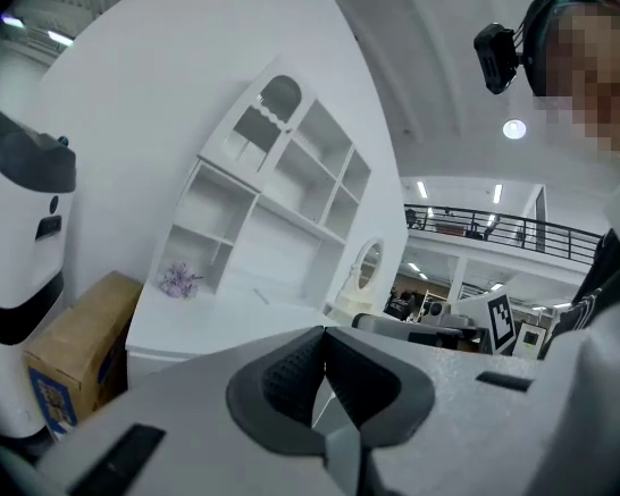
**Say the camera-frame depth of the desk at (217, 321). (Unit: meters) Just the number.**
0.522

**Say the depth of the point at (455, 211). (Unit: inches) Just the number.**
150.6

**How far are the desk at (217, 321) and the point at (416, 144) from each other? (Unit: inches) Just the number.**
247.9

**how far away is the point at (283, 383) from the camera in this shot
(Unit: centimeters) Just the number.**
6.9

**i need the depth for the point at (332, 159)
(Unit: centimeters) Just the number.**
111.5

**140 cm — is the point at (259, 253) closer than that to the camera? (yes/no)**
Yes.

